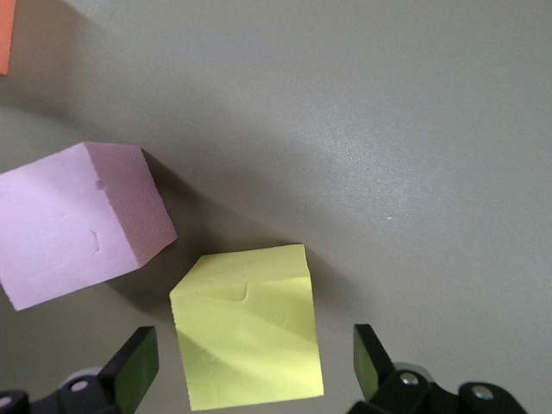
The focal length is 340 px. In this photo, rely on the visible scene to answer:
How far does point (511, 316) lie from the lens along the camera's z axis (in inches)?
8.09

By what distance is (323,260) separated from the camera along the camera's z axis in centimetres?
20.3

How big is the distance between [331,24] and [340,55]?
0.017 m

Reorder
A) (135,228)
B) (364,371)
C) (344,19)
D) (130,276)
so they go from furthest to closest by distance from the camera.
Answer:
(130,276)
(344,19)
(135,228)
(364,371)

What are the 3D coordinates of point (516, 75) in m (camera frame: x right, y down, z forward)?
(0.133, -0.074, 0.185)

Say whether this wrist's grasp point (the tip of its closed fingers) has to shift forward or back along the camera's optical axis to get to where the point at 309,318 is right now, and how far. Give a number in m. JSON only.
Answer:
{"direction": "back", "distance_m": 0.019}

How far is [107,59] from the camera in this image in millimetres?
188

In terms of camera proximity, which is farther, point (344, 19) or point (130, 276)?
point (130, 276)

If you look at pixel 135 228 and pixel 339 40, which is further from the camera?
pixel 339 40

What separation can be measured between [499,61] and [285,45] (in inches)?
4.72

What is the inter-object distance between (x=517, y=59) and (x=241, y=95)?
0.510 ft

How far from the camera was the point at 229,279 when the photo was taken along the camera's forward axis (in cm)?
15.2

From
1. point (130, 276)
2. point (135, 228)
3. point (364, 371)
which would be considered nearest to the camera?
point (364, 371)

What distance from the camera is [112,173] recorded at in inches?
6.03

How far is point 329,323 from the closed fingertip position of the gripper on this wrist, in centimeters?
6.4

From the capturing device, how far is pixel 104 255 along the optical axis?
0.146 m

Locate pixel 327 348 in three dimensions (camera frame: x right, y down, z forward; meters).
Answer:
(0.031, 0.089, 0.211)

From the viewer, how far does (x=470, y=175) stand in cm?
19.3

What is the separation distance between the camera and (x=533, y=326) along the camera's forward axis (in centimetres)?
20.6

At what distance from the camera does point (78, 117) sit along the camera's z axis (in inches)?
7.59

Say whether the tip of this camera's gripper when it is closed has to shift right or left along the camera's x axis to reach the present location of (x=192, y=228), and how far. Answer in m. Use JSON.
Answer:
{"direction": "left", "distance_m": 0.041}

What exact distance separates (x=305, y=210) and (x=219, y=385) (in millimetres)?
103

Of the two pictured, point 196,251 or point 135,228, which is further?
point 196,251

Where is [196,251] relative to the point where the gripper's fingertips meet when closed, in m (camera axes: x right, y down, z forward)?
(-0.039, -0.033, 0.040)

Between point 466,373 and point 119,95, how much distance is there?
27.3cm

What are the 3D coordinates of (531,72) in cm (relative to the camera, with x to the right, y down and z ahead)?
(14.1, -7.6, 18.4)

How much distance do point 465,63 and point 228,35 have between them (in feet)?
0.435
